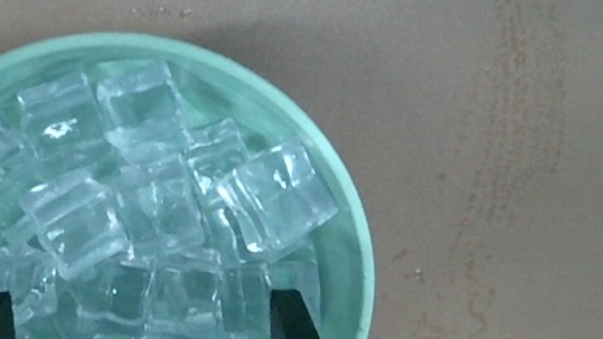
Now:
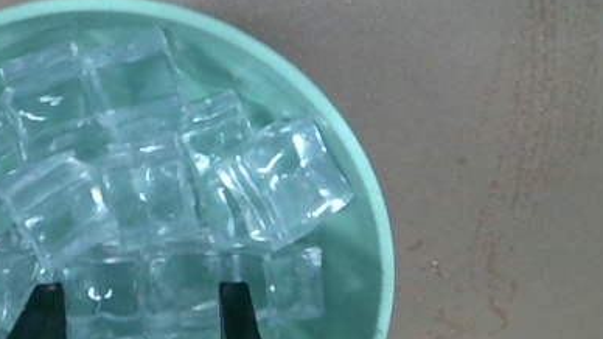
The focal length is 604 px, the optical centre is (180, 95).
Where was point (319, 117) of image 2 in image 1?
[307, 140]
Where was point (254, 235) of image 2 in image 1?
[251, 247]
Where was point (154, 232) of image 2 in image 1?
[164, 244]
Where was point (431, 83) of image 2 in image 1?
[412, 105]
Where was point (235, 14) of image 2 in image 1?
[234, 43]
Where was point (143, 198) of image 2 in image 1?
[152, 213]
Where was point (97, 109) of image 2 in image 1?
[107, 130]
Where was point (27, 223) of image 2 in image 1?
[48, 235]
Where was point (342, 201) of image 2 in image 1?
[328, 215]
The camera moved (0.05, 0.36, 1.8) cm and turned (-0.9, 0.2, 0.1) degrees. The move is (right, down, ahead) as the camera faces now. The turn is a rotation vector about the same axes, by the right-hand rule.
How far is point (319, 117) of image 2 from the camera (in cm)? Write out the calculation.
Same point in image 1: (307, 140)
Lens distortion: small
With the camera's turn undone = (307, 140) rotated by (0.9, -0.2, -0.1) degrees = (305, 130)
Parallax in x = 305 - 319 = -14 px
Pixels from centre = 305 - 180 = 125 px
Depth = (focal length * move right - pixels from centre * move ahead) / parallax = (604 * 0.05 - 125 * 1.8) / (-14) = (30.2 - 225) / (-14) = -194.8 / (-14) = 13.9 cm
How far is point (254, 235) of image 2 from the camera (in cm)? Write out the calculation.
Same point in image 1: (251, 247)
Lens distortion: small
With the camera's turn undone = (251, 247) rotated by (0.9, -0.2, -0.1) degrees = (249, 237)
Parallax in x = 249 - 254 = -5 px, too small to triangulate
Estimated depth: about 15.8 cm
